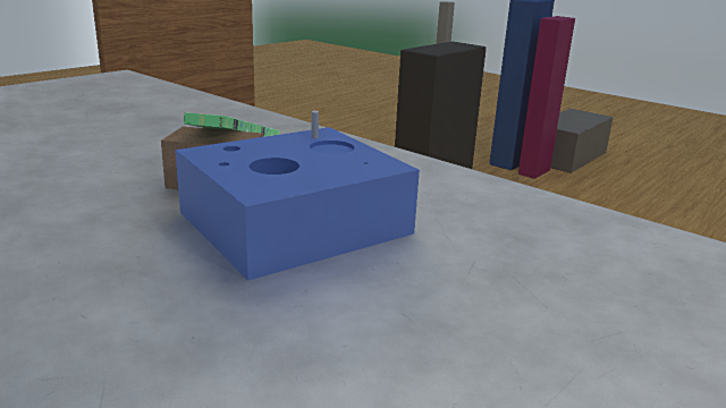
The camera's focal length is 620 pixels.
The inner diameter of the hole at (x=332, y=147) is 4 cm.
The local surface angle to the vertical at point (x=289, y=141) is 90 deg.
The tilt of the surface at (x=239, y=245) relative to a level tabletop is 90 deg.
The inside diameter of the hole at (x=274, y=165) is 4 cm.
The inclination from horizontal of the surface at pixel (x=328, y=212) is 90 deg.
